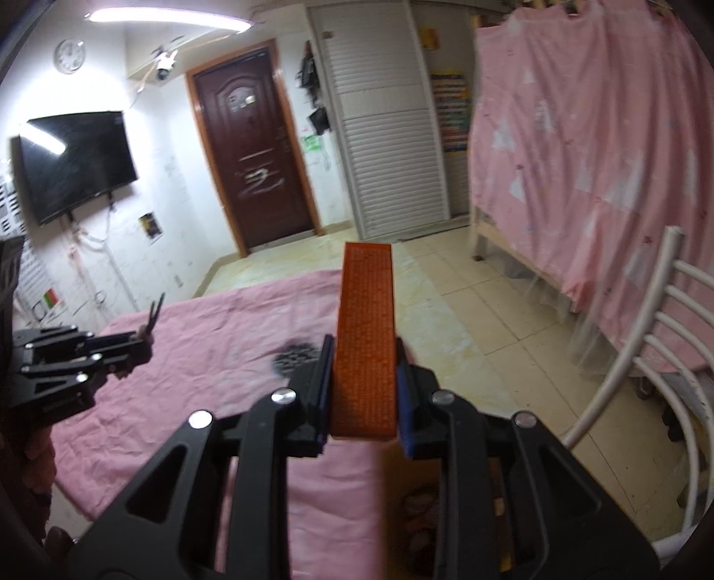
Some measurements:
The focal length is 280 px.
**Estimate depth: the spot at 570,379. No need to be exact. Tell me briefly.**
Roughly 0.8 m from the viewpoint.

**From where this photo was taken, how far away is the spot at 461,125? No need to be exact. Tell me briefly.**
About 1.8 m from the camera.

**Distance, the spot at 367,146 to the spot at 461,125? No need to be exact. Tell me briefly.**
Straight line: 0.8 m.

